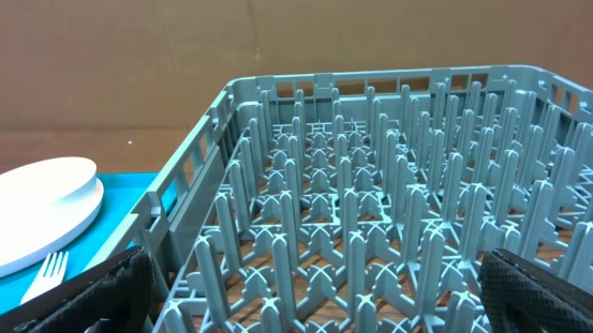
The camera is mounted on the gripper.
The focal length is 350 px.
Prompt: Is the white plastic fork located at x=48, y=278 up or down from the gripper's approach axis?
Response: Down

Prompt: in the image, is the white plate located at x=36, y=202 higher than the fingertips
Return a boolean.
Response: True

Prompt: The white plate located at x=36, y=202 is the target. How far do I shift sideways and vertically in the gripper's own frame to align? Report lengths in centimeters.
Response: Left: 29.4 cm / down: 14.0 cm

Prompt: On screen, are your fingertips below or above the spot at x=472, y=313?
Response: Above

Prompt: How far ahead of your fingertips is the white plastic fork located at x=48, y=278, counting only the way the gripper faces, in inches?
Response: 6.4 in

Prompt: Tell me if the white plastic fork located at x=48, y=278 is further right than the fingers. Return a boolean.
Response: False

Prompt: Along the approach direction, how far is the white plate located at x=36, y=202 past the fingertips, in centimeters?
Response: 22.5 cm

